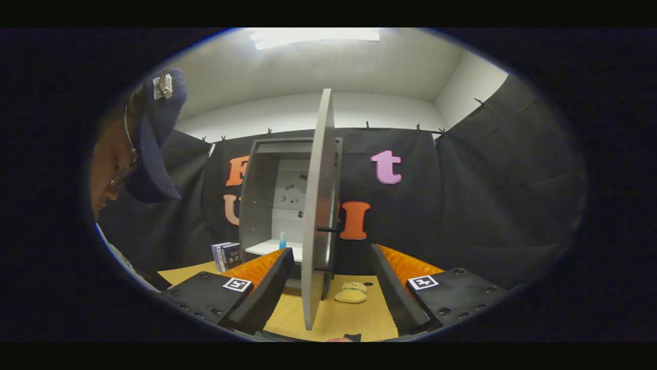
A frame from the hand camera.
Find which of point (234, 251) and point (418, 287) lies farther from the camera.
point (234, 251)
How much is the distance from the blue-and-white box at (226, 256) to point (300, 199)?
about 65.2 cm
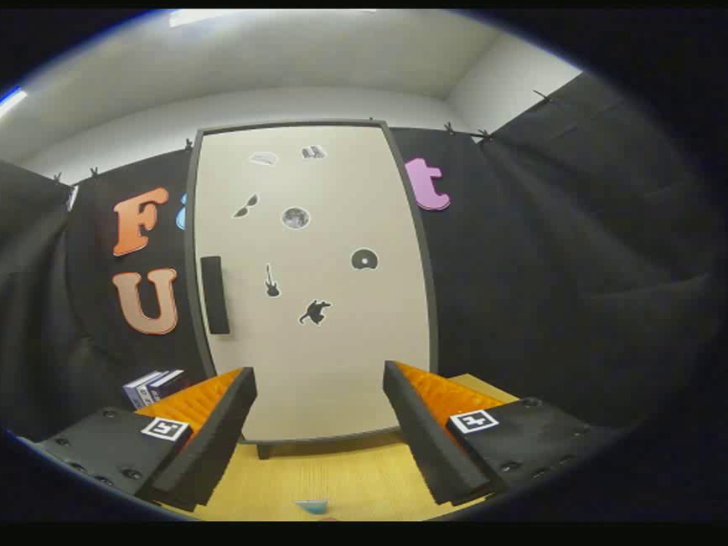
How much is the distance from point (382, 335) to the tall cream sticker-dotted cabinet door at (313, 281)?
about 12.3 cm
